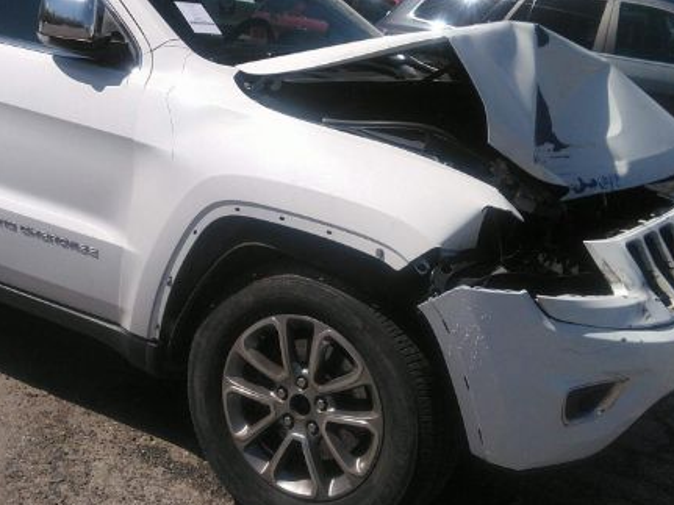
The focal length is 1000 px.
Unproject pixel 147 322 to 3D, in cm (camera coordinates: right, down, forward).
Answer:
(-61, 23, 320)

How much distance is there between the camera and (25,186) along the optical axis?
3389mm

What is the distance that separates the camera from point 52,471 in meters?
3.30

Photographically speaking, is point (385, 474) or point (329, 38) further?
point (329, 38)

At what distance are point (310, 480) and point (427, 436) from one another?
0.46m

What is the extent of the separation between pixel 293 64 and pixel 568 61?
99cm

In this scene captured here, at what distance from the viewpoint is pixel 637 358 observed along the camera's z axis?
2.75 meters

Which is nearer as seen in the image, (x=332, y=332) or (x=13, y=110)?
(x=332, y=332)

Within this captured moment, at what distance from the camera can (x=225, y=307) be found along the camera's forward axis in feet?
9.89

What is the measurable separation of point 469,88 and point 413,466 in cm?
157

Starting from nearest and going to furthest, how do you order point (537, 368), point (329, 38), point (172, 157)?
point (537, 368), point (172, 157), point (329, 38)

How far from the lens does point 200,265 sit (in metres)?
3.06

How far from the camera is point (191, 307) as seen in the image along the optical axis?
10.3 feet

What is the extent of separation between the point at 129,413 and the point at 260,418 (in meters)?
0.92

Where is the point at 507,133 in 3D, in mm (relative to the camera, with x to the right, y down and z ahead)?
(473, -334, 2861)

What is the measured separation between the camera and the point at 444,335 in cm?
263

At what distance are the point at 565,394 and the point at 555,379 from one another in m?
0.05

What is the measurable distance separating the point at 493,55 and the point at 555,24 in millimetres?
5720

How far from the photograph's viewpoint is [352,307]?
275 centimetres

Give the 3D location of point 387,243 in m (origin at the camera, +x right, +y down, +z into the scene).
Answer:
(0.13, -0.03, 2.66)

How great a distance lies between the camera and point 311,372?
9.50 ft

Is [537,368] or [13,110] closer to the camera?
[537,368]

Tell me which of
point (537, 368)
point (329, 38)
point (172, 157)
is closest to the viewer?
point (537, 368)
